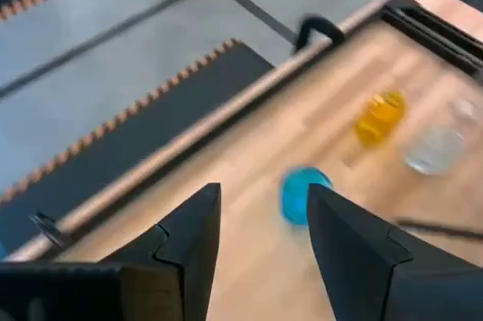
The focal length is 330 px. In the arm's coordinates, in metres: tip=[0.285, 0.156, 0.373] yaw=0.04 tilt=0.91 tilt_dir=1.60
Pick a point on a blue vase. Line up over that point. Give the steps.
Blue vase: pixel (304, 175)
Where the gripper would land: (247, 309)
Offset right in the image ≈ 0.077 m
Offset up in the image ≈ 0.150 m
Image right, in the arm's axes = (cos(yaw), sin(yaw)) = (cos(0.04), sin(0.04)) = (0.999, 0.040)
Image up, in the arm's axes = (-sin(yaw), cos(yaw)) = (-0.040, 0.999)
Move = offset right · image right + offset up · image up = 0.077 · (0.999, 0.040) + 0.150 · (-0.040, 0.999) = (0.071, 0.153) m
Target = tip + move = (0.285, 0.156) + (0.071, 0.153) = (0.356, 0.309) m
Distance to move = √(0.071² + 0.153²) = 0.169 m
Lined up to begin with (within 0.02 m)? 0.169 ≥ 0.02, so no
